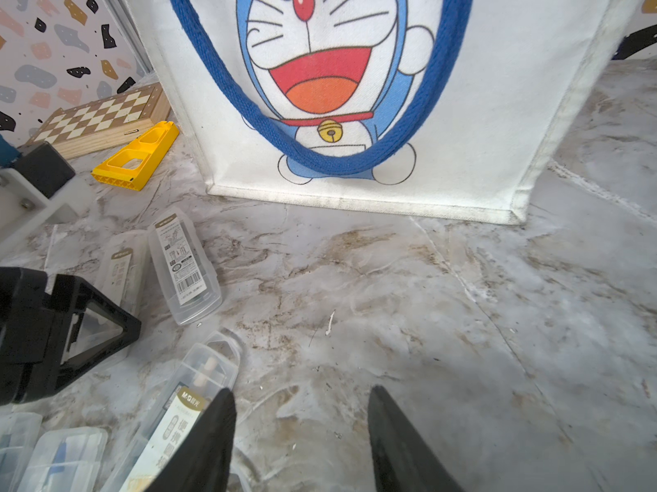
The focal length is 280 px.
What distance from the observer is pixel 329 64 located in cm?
18.7

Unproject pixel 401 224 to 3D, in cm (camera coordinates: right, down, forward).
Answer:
(6.4, -1.8, 25.6)

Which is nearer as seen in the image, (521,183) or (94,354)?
(94,354)

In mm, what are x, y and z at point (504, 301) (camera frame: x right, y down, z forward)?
(121, 36, 206)

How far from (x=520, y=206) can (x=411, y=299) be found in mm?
116

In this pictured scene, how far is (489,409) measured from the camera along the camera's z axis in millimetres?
171

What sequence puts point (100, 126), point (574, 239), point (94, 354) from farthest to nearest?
1. point (100, 126)
2. point (574, 239)
3. point (94, 354)

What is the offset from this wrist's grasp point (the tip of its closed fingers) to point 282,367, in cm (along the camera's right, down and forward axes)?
(-2.5, 3.2, 10.2)

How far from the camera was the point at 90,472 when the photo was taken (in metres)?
0.171

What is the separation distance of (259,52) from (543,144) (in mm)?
205

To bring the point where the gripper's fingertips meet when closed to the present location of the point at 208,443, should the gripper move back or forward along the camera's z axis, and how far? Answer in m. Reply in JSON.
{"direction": "back", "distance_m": 0.028}

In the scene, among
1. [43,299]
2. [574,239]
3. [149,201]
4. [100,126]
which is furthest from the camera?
[100,126]

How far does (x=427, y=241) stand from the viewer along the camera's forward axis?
242 millimetres

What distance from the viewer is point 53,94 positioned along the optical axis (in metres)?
0.503

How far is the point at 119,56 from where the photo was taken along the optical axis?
0.590 meters

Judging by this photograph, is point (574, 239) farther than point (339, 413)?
Yes

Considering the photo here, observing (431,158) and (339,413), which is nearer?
(339,413)

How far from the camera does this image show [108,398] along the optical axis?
19.8cm

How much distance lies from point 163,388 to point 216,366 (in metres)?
0.051

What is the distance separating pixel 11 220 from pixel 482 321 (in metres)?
0.305

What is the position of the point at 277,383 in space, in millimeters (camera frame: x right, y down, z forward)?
(-37, 90, 191)

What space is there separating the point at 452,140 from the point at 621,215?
0.470 ft

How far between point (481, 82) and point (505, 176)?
0.075 metres

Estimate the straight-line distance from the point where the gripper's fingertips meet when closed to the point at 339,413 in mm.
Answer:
97

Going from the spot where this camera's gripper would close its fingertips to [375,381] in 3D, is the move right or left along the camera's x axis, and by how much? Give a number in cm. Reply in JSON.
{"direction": "right", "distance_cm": 3.9}

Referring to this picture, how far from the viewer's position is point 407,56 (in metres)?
0.172

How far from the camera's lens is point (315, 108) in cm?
20.9
